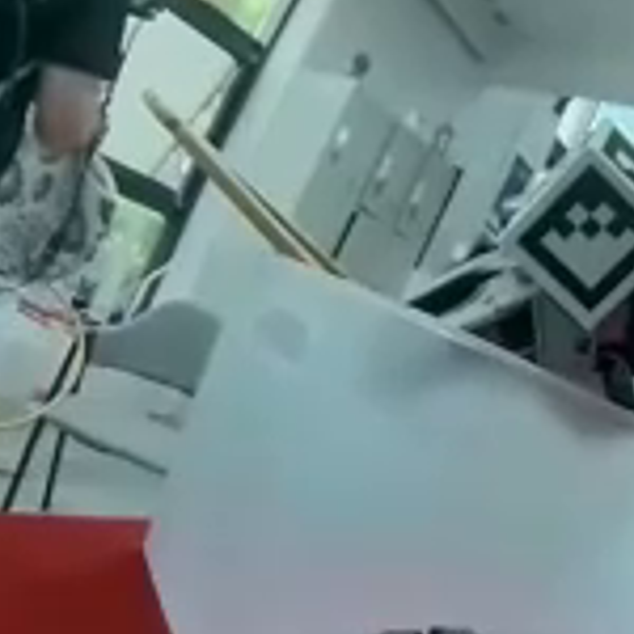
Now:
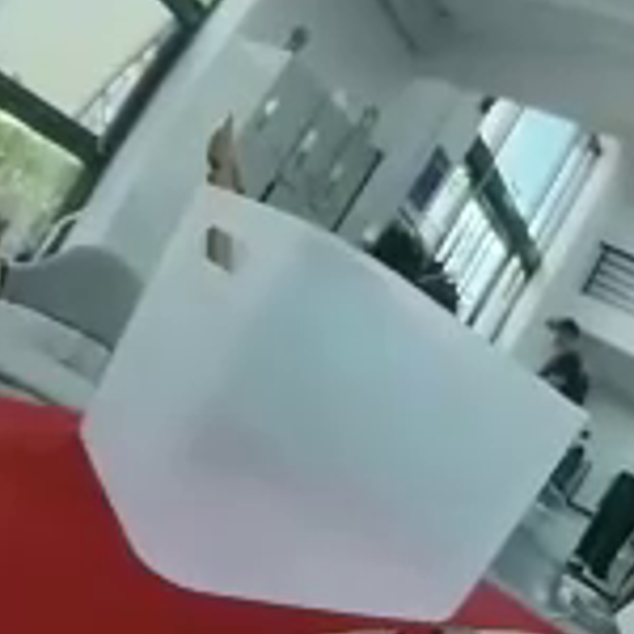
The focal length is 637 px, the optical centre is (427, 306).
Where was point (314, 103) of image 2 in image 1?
[386, 128]
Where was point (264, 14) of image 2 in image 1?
[323, 45]
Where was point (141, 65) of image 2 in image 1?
[210, 113]
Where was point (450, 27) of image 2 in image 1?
[513, 31]
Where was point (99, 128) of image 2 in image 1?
[175, 182]
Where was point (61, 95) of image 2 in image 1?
[133, 153]
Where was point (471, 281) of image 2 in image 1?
hidden
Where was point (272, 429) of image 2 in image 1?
[356, 570]
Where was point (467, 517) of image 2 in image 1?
[609, 613]
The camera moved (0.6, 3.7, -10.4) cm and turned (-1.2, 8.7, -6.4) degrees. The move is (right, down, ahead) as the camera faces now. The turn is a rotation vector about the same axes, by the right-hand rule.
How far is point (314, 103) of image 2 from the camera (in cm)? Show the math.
Same point in image 1: (386, 128)
Lens distortion: too large to triangulate
Estimated depth ≈ 296.8 cm
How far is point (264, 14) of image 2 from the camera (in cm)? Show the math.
Same point in image 1: (323, 45)
Lens distortion: too large to triangulate
Estimated depth ≈ 299.4 cm
